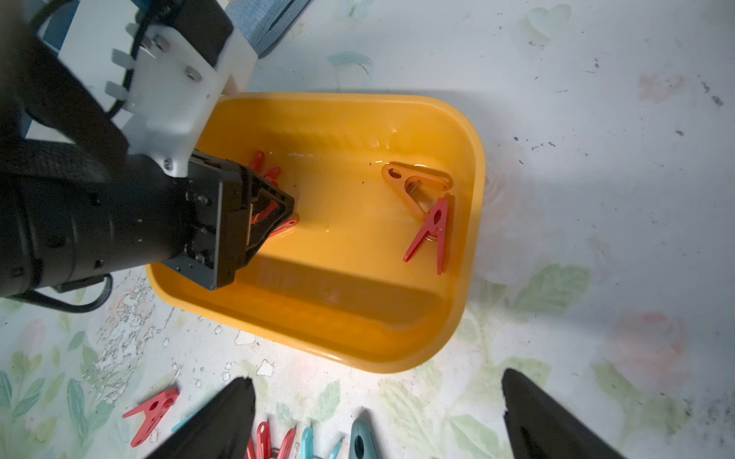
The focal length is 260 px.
- What's the camera-distance offset of the spot at (534, 14) beyond the table at pixel (596, 119)? Answer in inches. Answer in a sentence.
- The spot at (534, 14) sits 1.2 inches further back.
- What's the camera-distance offset of the spot at (133, 349) beyond the orange clothespin at pixel (402, 179)? Answer in inches. Answer in a sentence.
- The spot at (133, 349) sits 2.1 inches further back.
- What's the camera-distance offset of the spot at (189, 44) beyond the spot at (232, 437)? Answer in inches. Answer in a sentence.
- The spot at (189, 44) sits 1.9 inches further back.
- distance from camera to the lone red peg at pixel (432, 230)? Answer in inches. Answer in a sentence.
- The depth is 8.2 inches.
- What's the camera's distance to the spot at (451, 258)? Answer in inches. Tell me briefly.
- Roughly 8.2 inches from the viewpoint.
